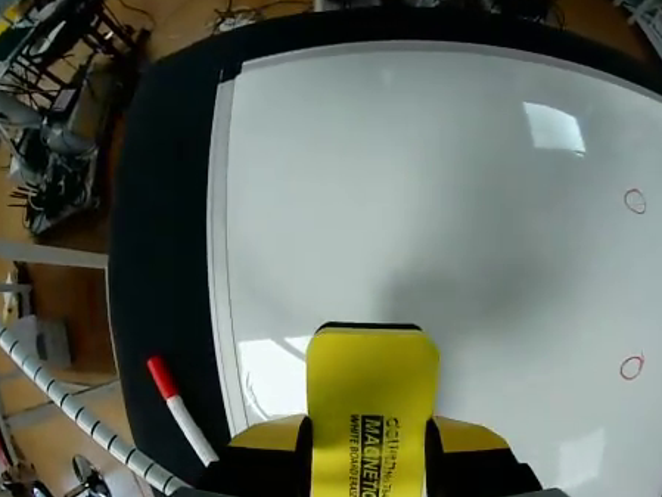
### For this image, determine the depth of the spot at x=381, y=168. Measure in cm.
22.2 cm

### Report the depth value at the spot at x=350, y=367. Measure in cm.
9.7 cm

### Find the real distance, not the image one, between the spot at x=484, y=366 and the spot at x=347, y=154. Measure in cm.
18.7 cm

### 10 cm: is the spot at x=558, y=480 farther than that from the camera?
yes

